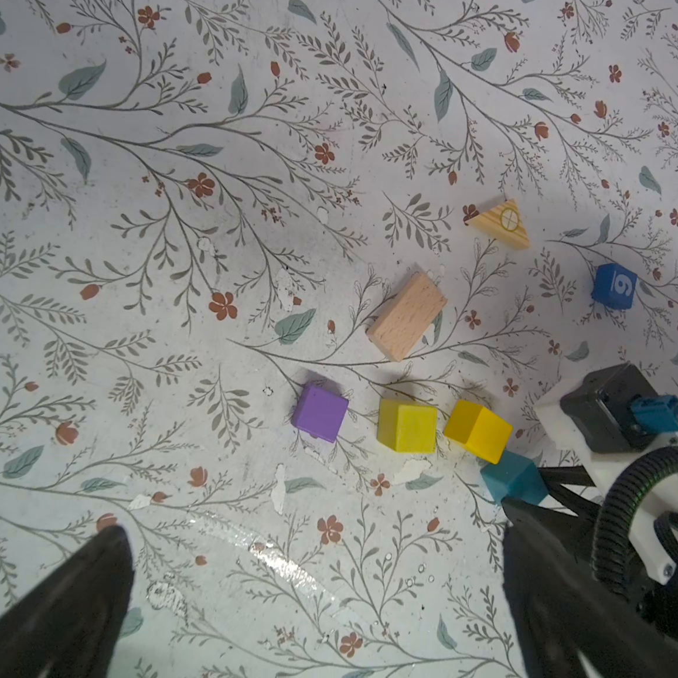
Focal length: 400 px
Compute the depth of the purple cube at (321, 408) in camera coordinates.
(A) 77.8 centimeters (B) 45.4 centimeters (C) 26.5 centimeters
C
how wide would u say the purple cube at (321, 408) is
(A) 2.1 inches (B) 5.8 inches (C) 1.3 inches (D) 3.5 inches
C
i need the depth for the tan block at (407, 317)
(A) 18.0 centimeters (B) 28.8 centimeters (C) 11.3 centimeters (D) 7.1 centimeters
B
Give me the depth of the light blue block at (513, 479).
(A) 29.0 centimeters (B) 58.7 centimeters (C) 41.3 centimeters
A
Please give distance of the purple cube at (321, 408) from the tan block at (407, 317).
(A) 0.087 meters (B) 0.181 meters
A
